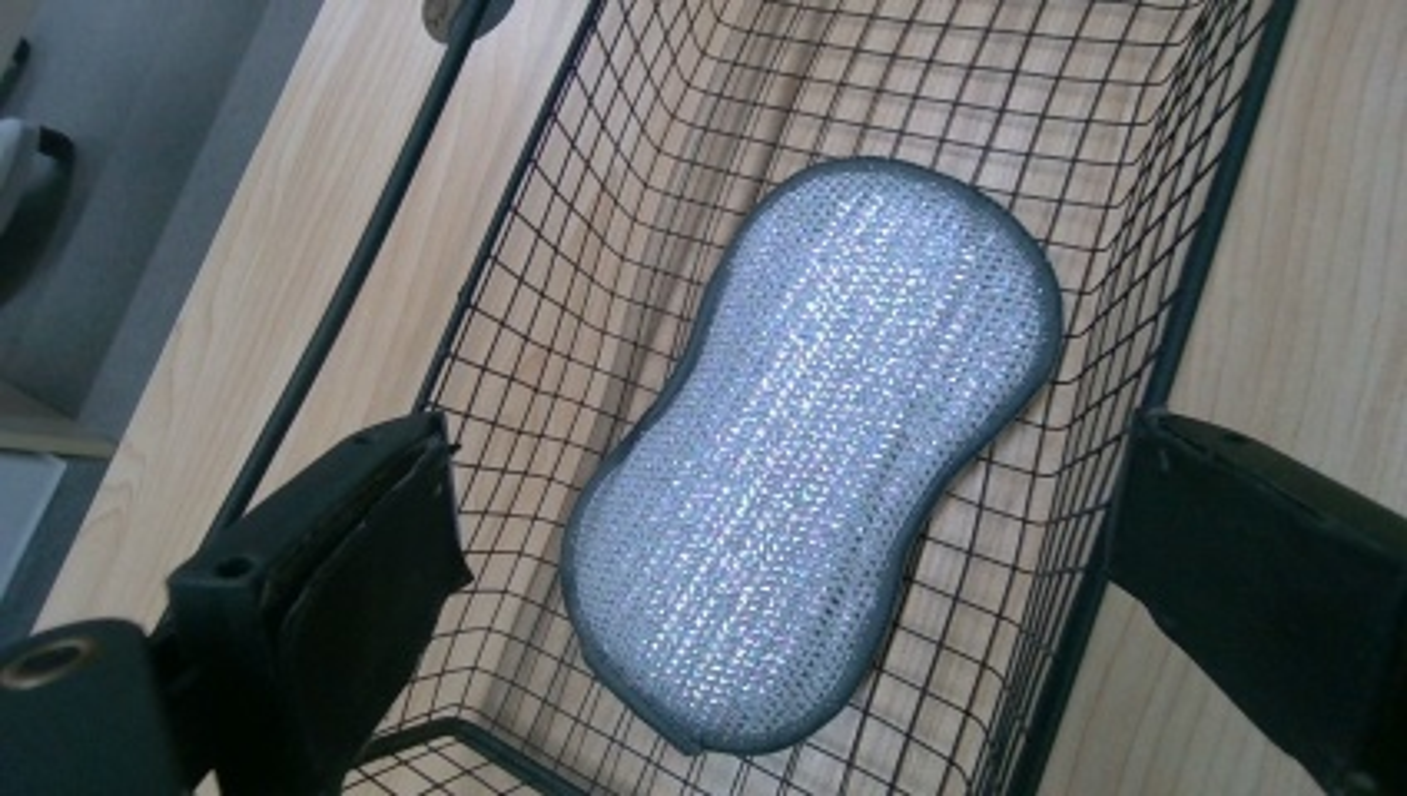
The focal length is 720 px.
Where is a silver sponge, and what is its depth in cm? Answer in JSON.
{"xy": [877, 339], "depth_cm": 19.7}
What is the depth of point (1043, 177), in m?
0.21
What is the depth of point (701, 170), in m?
0.25
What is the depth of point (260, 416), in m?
0.30
